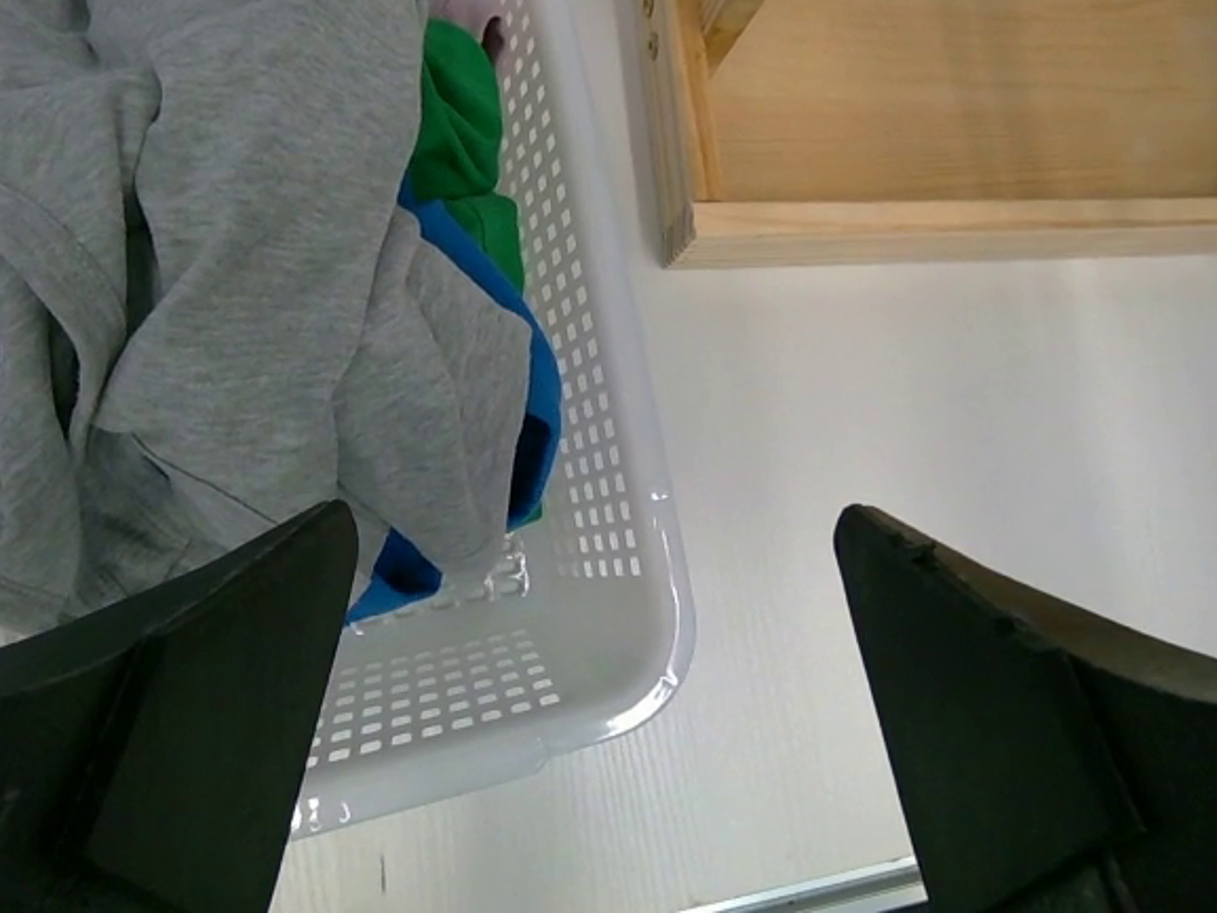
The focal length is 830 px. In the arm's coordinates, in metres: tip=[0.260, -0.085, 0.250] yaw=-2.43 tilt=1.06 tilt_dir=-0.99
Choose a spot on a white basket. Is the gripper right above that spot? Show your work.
White basket: at (456, 692)
Spot straight below the gripper: (490, 547)
Offset right in the image: about -0.017 m
Offset up in the image: about -0.053 m
Image right, in the arm's axes = (cos(yaw), sin(yaw)) = (cos(-2.43), sin(-2.43)) = (-0.757, -0.653)
Image up, in the arm's axes = (-sin(yaw), cos(yaw)) = (0.653, -0.757)
Move = offset right * image right + offset up * image up = -0.017 * (-0.757, -0.653) + (-0.053) * (0.653, -0.757) = (-0.022, 0.051) m
Target = tip + move = (0.260, -0.085) + (-0.022, 0.051) = (0.238, -0.034) m
Length of the move = sqrt((-0.022)^2 + 0.051^2) = 0.056 m
Lined up (within 0.02 m)? 0.056 >= 0.02, so no
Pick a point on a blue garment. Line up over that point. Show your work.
Blue garment: at (406, 576)
Spot straight below the gripper: (490, 547)
Offset right in the image: about -0.036 m
Offset up in the image: about -0.011 m
Image right, in the arm's axes = (cos(yaw), sin(yaw)) = (cos(-2.43), sin(-2.43)) = (-0.757, -0.653)
Image up, in the arm's axes = (-sin(yaw), cos(yaw)) = (0.653, -0.757)
Move = offset right * image right + offset up * image up = -0.036 * (-0.757, -0.653) + (-0.011) * (0.653, -0.757) = (0.020, 0.032) m
Target = tip + move = (0.260, -0.085) + (0.020, 0.032) = (0.280, -0.053) m
Length of the move = sqrt(0.020^2 + 0.032^2) = 0.038 m
Lined up to begin with (within 0.02 m)? 0.038 >= 0.02, so no
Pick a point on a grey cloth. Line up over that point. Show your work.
Grey cloth: at (203, 338)
Spot straight below the gripper: (490, 547)
Offset right in the image: about -0.086 m
Offset up in the image: about 0.046 m
Image right, in the arm's axes = (cos(yaw), sin(yaw)) = (cos(-2.43), sin(-2.43)) = (-0.757, -0.653)
Image up, in the arm's axes = (-sin(yaw), cos(yaw)) = (0.653, -0.757)
Move = offset right * image right + offset up * image up = -0.086 * (-0.757, -0.653) + 0.046 * (0.653, -0.757) = (0.095, 0.021) m
Target = tip + move = (0.260, -0.085) + (0.095, 0.021) = (0.355, -0.064) m
Length of the move = sqrt(0.095^2 + 0.021^2) = 0.097 m
Lined up to begin with (within 0.02 m)? 0.097 >= 0.02, so no
